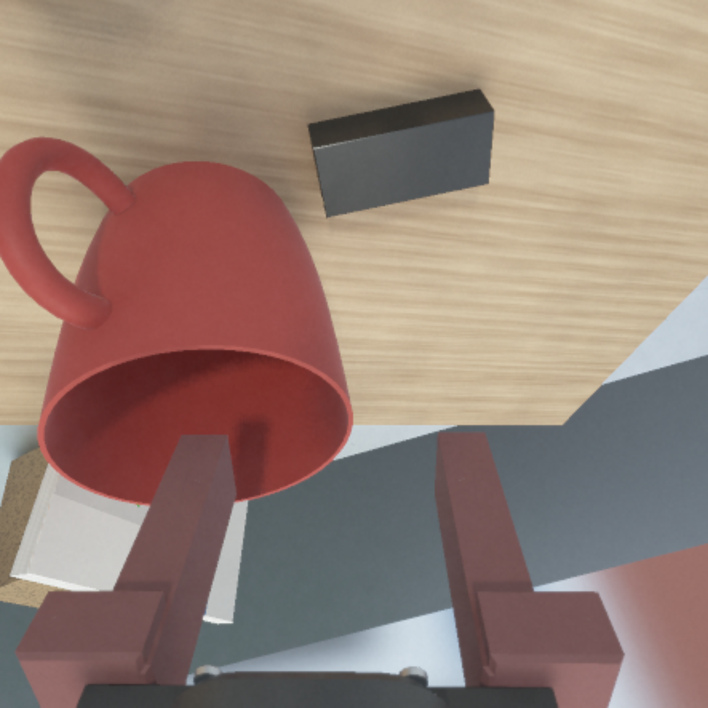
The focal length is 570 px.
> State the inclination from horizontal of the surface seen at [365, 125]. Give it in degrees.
90°
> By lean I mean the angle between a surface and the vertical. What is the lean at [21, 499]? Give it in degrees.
0°
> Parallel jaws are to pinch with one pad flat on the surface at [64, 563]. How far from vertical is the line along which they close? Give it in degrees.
77°
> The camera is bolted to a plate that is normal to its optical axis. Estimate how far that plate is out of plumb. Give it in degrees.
37°
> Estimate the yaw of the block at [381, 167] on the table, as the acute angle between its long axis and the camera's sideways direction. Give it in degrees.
7°
